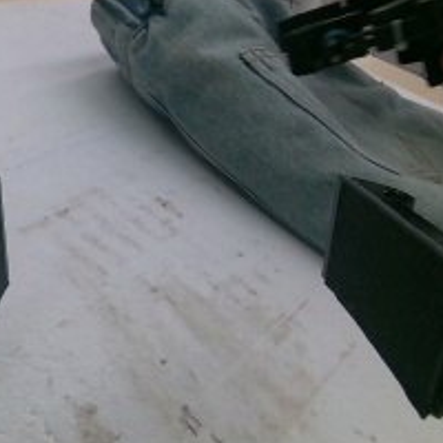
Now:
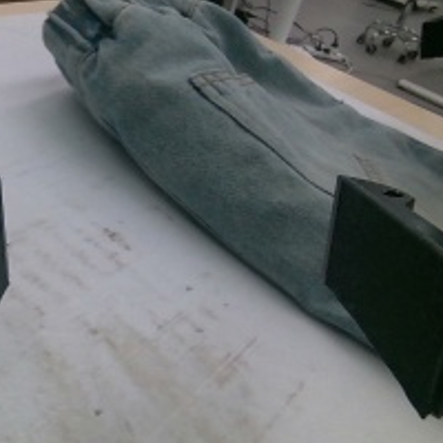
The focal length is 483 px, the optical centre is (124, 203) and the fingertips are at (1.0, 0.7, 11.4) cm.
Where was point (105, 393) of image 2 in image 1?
[169, 344]
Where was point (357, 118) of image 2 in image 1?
[398, 99]
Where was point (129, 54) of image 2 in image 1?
[180, 30]
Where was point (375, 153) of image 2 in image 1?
[417, 132]
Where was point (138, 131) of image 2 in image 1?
[188, 105]
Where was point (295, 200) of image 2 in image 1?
[346, 170]
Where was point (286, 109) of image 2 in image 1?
[329, 89]
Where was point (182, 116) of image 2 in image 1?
[232, 90]
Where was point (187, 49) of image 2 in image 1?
[235, 27]
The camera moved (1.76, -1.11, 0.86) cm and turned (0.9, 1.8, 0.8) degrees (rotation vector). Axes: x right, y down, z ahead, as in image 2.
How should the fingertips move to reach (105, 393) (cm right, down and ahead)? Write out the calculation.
Match in image 1: (169, 344)
Lens distortion: small
Corrected for the turn = (169, 344) rotated by (-0.9, -1.8, -0.8) degrees = (156, 351)
Disparity in x = 156 - 105 = 51 px
Pixels from centre = 156 - 124 = 32 px
Depth = (focal length * move right - pixels from centre * move ahead) / disparity = (483 * 1.76 - 32 * 0.86) / 51 = (850.08 - 27.52) / 51 = 822.56 / 51 = 16.1 cm
Right of the camera = (x - centre x) * depth / focal length = (105 - 124) * 16.1 / 483 = -0.6 cm
Down from the camera = (y - centre y) * depth / focal length = (393 - 203) * 16.1 / 483 = 6.3 cm
Offset = (right, down, depth) - fingertips = (-0.6, 6.3, 16.1) - (1.0, 0.7, 11.4) = (-1.6, 5.6, 4.7) cm
Between the fingers? no
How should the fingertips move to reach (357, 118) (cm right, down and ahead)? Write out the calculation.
Match in image 1: (398, 99)
Lens distortion: small
Corrected for the turn = (398, 99) rotated by (-0.9, -1.8, -0.8) degrees = (376, 105)
Disparity in x = 376 - 357 = 19 px
Pixels from centre = 376 - 124 = 252 px
Depth = (focal length * move right - pixels from centre * move ahead) / disparity = (483 * 1.76 - 252 * 0.86) / 19 = (850.08 - 216.72) / 19 = 633.36 / 19 = 33.3 cm
Right of the camera = (x - centre x) * depth / focal length = (357 - 124) * 33.3 / 483 = 16.1 cm
Down from the camera = (y - centre y) * depth / focal length = (118 - 203) * 33.3 / 483 = -5.9 cm
Offset = (right, down, depth) - fingertips = (16.1, -5.9, 33.3) - (1.0, 0.7, 11.4) = (15.1, -6.6, 21.9) cm
Between the fingers? no
